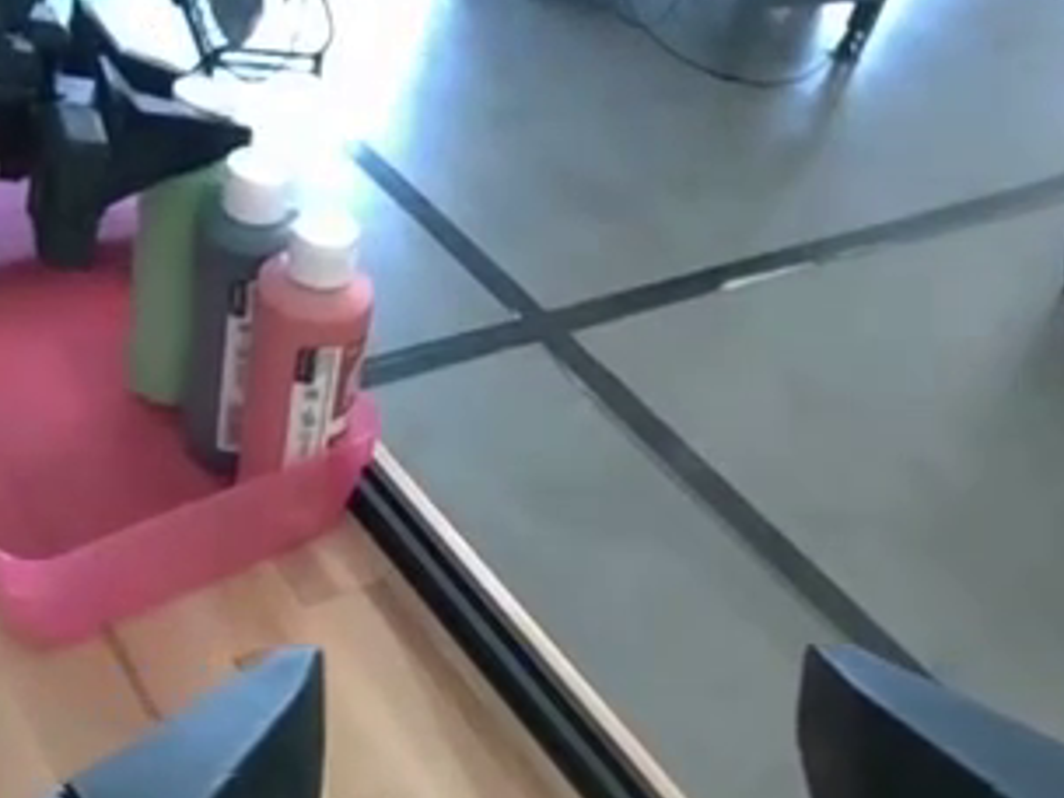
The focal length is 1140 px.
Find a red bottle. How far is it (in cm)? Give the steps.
Position in the image: (313, 292)
Edges: (295, 459), (324, 212)
Apparent span = √((324 - 295)² + (459 - 212)²) = 249 px
Actual span ≈ 11.0 cm
Distance = focal length × actual span / apparent span = 1140 × 11.0 / 249 = 50.4 cm
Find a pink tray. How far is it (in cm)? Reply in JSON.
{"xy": [71, 435], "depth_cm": 57.0}
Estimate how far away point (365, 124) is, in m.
2.615
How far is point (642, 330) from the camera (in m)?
2.256
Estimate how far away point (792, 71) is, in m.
3.341
